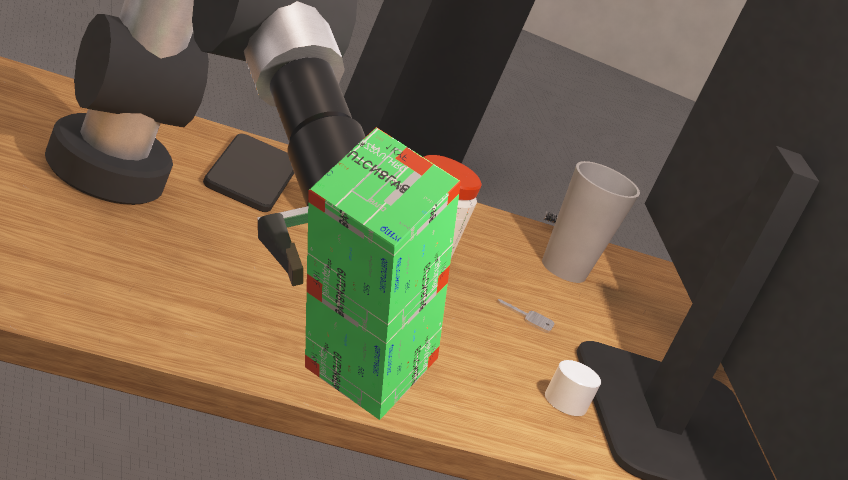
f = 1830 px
**Question:** Which is further into the scene, the box at column 378, row 270 or the key at column 532, row 318?
**Answer:** The key.

**Question:** Which is further into the scene, the point at column 359, row 1 or the phone at column 250, row 173?
**Answer:** The point at column 359, row 1.

**Question:** Which is further into the scene, the point at column 343, row 91 or the cylinder at column 572, row 388?
**Answer:** The point at column 343, row 91.

**Question:** Which is further into the scene, the point at column 746, row 165 or the point at column 77, row 26?
**Answer:** The point at column 77, row 26.

